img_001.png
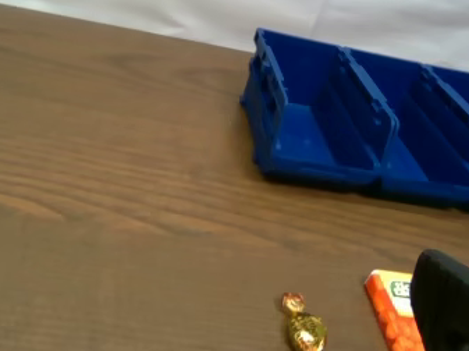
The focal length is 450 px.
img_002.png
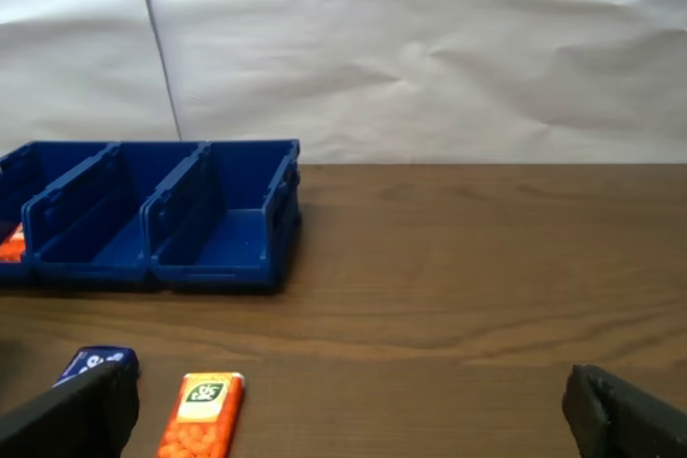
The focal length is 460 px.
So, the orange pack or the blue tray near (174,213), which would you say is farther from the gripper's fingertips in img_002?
the orange pack
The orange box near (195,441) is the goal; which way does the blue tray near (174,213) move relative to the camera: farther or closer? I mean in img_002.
closer
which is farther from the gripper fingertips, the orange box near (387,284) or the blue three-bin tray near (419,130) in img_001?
the blue three-bin tray
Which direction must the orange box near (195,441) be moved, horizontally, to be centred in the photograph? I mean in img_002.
right
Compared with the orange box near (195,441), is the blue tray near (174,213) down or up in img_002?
up
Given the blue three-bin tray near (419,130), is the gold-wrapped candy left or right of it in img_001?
left
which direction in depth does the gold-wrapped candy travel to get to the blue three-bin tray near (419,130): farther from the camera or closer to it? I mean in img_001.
farther
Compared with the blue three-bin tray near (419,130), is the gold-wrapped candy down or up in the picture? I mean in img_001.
down
